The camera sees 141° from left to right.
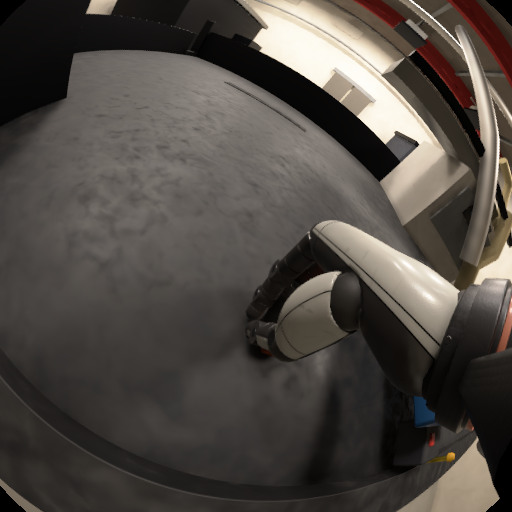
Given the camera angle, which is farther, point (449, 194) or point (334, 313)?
point (449, 194)

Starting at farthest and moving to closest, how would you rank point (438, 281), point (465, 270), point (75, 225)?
point (465, 270), point (75, 225), point (438, 281)

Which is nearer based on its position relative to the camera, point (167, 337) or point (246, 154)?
point (167, 337)

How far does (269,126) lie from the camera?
741mm

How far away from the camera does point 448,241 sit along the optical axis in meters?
1.09

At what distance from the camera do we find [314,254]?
0.483 feet

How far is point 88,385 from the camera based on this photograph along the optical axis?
0.371 ft

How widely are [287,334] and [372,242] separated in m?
0.07

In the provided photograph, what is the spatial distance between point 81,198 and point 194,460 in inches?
12.70

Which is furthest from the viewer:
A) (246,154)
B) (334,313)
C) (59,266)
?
(246,154)

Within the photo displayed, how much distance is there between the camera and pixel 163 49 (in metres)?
0.98

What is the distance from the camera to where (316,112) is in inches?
62.95

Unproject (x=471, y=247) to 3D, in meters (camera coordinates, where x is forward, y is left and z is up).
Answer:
(0.830, -1.413, 0.056)

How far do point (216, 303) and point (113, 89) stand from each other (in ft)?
2.19

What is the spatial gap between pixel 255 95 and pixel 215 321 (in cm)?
144.5

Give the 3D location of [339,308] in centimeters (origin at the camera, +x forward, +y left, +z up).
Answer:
(9.3, -4.1, -2.6)

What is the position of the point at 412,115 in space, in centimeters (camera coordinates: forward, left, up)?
(373.6, -447.0, 401.3)

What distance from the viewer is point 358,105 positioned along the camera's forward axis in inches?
162.74

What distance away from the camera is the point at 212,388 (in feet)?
0.57

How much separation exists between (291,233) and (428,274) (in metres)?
0.32

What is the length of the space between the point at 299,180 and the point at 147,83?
0.64 m

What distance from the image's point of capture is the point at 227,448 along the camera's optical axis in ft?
0.46
